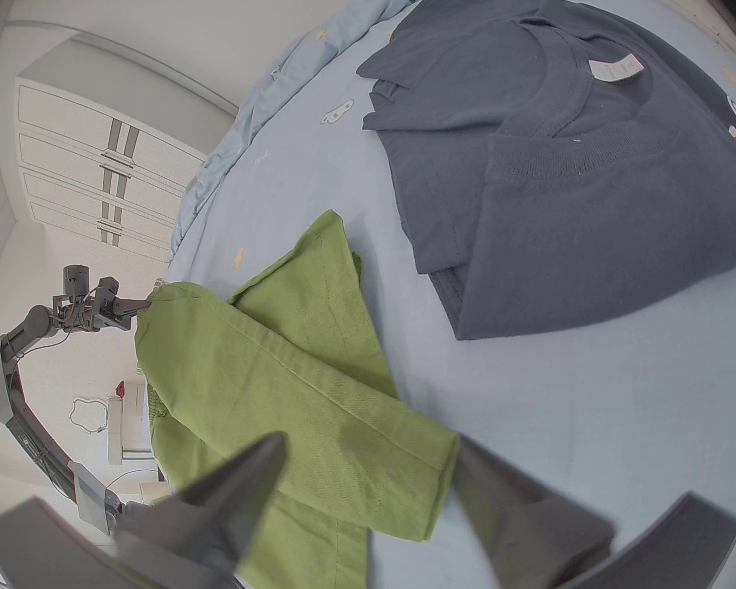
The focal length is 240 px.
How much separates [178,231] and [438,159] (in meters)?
1.255

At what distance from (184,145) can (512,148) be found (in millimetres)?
1602

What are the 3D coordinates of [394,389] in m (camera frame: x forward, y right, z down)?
(0.108, 0.013, 0.045)

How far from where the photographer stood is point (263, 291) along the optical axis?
0.176 metres

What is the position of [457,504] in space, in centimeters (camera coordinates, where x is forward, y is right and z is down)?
(7.7, 4.1, 9.0)

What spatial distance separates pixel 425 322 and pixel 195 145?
5.272ft

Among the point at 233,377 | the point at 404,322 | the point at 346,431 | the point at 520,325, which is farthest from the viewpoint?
the point at 233,377

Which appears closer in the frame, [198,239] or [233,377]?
[233,377]

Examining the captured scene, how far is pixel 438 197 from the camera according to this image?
0.405 ft

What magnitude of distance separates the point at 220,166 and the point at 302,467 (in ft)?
2.894

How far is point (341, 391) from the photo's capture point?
10.9cm

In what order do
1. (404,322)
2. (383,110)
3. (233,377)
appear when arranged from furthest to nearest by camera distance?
(383,110), (233,377), (404,322)

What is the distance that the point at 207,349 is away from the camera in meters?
0.183

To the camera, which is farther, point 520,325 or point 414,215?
point 414,215

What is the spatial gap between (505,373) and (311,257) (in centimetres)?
13.2

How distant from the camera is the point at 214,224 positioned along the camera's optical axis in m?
0.499

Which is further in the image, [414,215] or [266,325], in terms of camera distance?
[266,325]

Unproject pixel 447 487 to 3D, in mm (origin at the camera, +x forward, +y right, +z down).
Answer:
(75, 33, 77)

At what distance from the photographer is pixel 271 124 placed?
48.4cm

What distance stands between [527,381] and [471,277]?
4.9 cm

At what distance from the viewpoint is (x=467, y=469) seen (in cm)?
6.8

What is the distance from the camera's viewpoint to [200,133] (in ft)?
3.488

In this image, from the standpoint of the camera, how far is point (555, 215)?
0.078m
